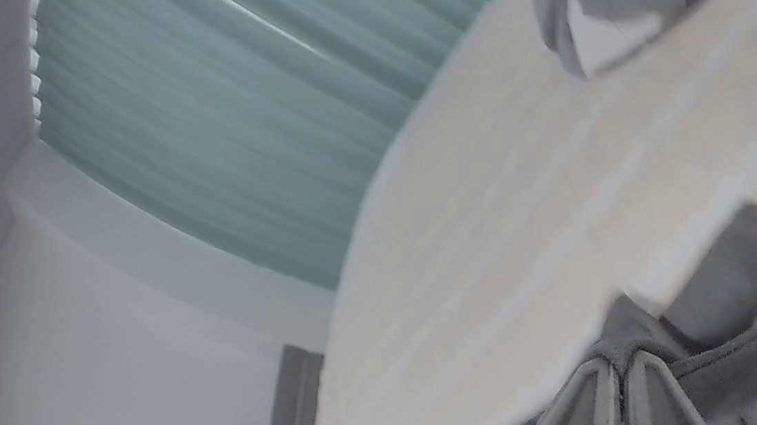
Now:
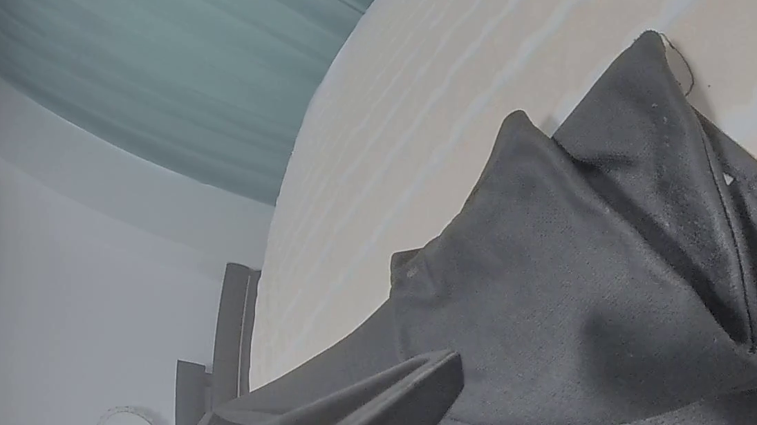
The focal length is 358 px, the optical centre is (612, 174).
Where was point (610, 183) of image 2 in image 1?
[723, 363]
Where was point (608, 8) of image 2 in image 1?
[687, 155]
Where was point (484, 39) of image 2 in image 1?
[556, 169]
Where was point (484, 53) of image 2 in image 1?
[558, 186]
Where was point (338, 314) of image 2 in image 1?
out of view
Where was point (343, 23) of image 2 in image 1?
[395, 118]
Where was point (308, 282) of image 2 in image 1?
[384, 389]
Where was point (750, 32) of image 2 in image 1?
out of view
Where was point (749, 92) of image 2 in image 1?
out of view
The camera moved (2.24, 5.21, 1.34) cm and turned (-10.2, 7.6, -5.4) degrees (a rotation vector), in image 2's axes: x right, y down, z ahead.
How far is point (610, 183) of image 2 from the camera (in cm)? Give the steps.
Match in image 1: (723, 363)
Lens distortion: too large to triangulate
Depth ≈ 15.0 cm
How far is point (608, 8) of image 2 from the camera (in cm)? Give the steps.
Match in image 1: (687, 155)
Lens distortion: too large to triangulate
Depth ≈ 20.5 cm
